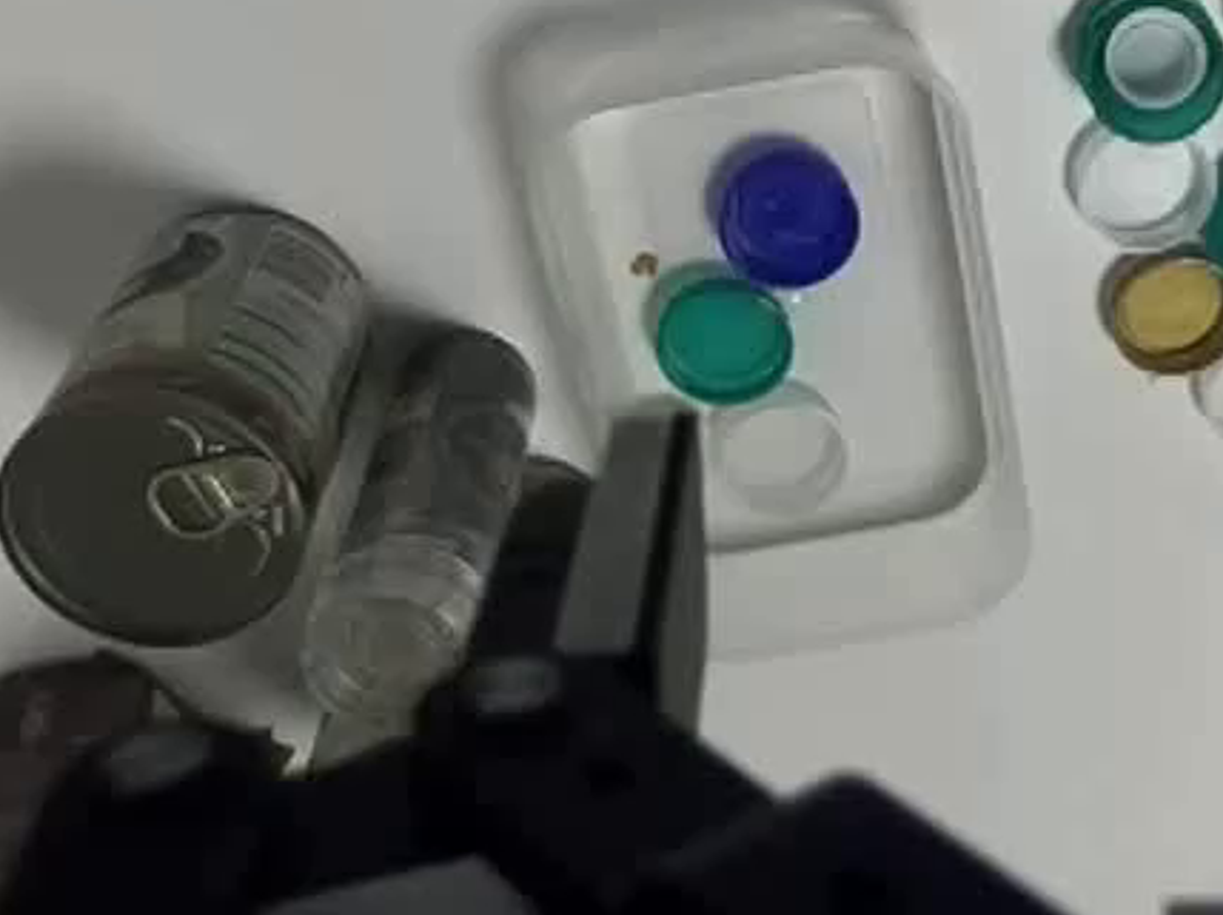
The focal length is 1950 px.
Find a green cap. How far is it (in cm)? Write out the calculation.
Position in the image: (722, 340)
Edge pixels: (651, 337), (793, 337)
Apparent size = 793 - 651 = 142 px
Physical size ≈ 4.2 cm
Depth = focal length · physical size / apparent size = 1950 · 4.2 / 142 = 57.7 cm
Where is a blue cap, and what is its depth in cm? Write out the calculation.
Position in the image: (788, 212)
Edge pixels: (747, 141), (819, 284)
Apparent size = √((819 - 747)² + (284 - 141)²) = 160 px
Physical size ≈ 4.6 cm
Depth = focal length · physical size / apparent size = 1950 · 4.6 / 160 = 56.1 cm
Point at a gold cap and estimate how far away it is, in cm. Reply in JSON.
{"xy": [1173, 309], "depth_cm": 58.3}
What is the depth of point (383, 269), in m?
0.568
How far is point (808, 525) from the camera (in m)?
0.614
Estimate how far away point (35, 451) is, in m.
0.466
